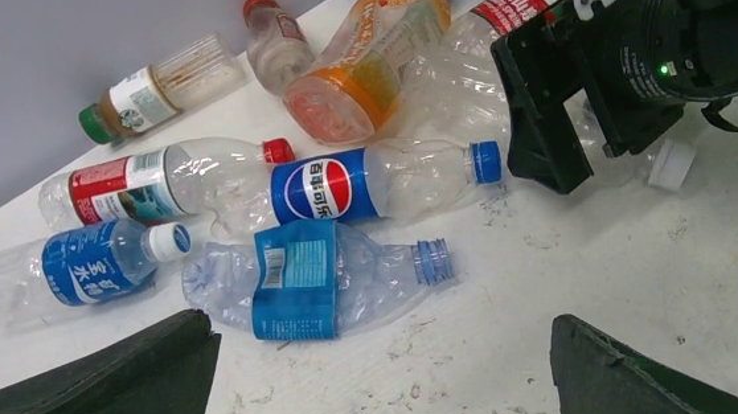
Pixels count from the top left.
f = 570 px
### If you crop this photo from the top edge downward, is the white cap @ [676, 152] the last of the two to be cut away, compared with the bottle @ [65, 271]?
No

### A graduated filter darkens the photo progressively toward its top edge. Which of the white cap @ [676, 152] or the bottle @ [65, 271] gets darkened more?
The white cap

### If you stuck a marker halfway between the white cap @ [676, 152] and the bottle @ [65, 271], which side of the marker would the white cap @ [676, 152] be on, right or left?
Right

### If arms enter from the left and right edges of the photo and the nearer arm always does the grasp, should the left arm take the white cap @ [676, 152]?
No

